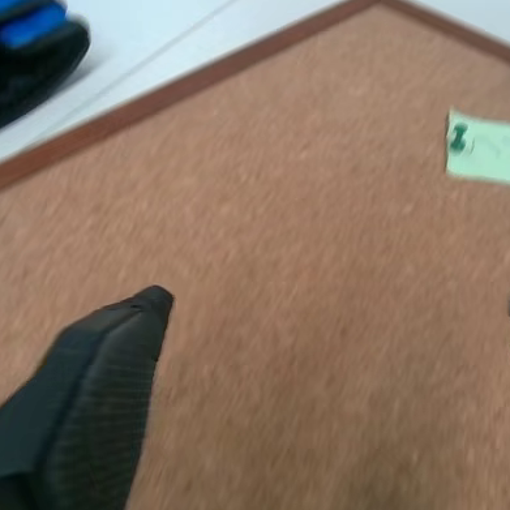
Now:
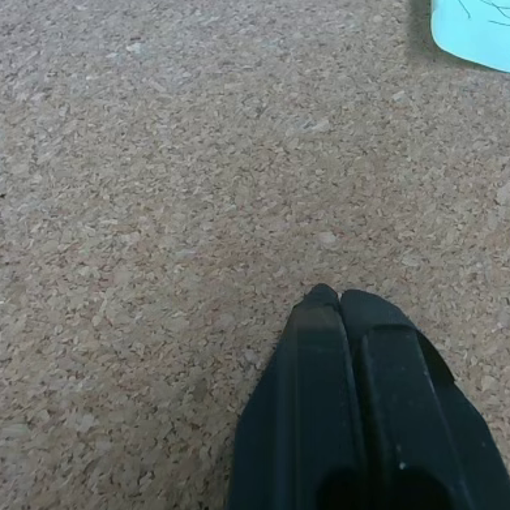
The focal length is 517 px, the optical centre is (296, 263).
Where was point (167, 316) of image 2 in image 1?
[327, 297]
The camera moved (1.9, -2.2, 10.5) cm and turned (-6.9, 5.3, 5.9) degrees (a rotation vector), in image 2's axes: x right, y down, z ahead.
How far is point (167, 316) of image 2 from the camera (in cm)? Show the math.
Match in image 1: (327, 297)
Lens distortion: small
Corrected for the turn = (327, 297) rotated by (6.9, -5.3, -5.9) degrees = (279, 234)
Shift in x = 279 - 167 = 112 px
Pixels from centre = 279 - 296 = -17 px
Depth = (focal length · move right - pixels from centre · move ahead) / shift = (517 · 1.9 - (-17) · 10.5) / 112 = (982.3 - (-178.5)) / 112 = 1160.8 / 112 = 10.4 cm
